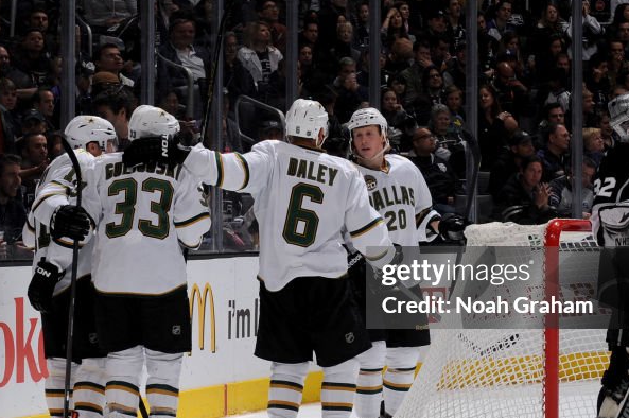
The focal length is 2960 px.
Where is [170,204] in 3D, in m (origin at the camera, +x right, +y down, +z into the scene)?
(-0.52, -0.02, 10.76)

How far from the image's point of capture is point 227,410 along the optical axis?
1471 centimetres

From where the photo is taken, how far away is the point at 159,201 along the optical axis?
35.1 feet

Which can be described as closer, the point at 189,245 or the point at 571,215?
the point at 189,245

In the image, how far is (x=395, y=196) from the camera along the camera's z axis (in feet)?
40.7

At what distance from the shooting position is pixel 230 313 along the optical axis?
14824 mm

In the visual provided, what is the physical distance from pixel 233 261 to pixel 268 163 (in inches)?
155

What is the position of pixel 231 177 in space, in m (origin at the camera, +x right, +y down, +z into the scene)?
(-0.30, -0.11, 10.68)

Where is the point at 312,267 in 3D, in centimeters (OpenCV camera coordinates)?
(-1, 22, 1083)

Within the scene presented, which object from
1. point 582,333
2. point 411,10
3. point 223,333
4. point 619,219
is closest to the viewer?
point 619,219

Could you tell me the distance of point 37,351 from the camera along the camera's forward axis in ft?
40.5

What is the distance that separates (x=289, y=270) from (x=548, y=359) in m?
1.90

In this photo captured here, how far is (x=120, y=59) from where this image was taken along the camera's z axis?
13501 mm

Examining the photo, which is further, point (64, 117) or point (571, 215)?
point (571, 215)

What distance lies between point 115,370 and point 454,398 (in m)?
1.40

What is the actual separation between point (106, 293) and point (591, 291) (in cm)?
185

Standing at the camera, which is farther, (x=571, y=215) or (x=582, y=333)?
(x=571, y=215)

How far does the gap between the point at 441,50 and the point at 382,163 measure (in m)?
5.63

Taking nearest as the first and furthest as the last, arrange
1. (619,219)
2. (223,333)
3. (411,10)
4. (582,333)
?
1. (619,219)
2. (582,333)
3. (223,333)
4. (411,10)

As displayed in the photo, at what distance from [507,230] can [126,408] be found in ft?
5.03

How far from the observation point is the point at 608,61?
1909cm

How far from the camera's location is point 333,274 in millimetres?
10890

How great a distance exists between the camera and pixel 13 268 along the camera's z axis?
1195cm
